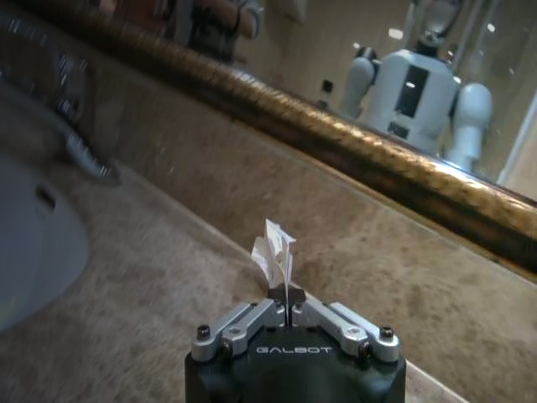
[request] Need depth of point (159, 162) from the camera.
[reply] 440 millimetres
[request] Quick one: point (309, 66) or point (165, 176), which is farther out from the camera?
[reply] point (309, 66)
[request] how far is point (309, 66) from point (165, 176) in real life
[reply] 1951 millimetres
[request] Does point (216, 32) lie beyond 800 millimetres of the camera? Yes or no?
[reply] yes
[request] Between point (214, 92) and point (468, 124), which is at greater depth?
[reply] point (468, 124)
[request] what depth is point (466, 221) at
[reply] 290 millimetres
